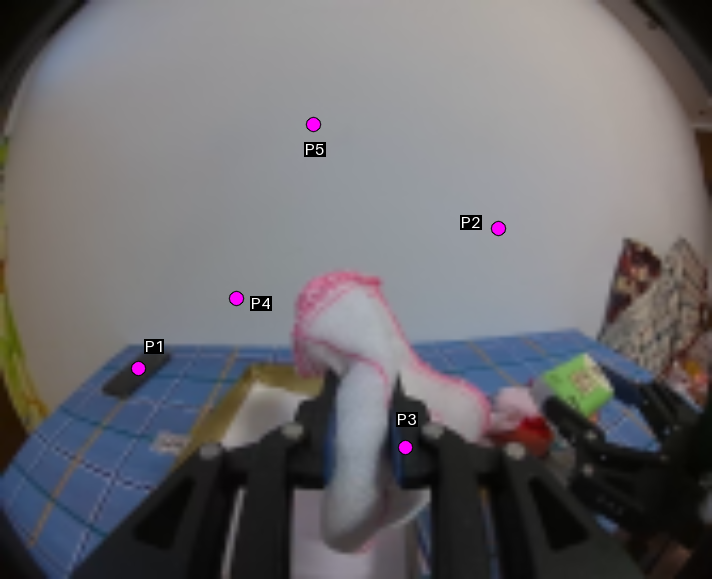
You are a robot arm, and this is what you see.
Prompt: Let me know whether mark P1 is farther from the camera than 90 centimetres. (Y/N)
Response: N

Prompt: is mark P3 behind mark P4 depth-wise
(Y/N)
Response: N

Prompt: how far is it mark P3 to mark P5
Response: About 50.0 centimetres apart.

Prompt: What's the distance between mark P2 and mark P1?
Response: That's roughly 75.5 centimetres.

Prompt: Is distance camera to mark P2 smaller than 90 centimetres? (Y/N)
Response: Y

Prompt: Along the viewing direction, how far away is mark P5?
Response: Maybe 40.1 centimetres.

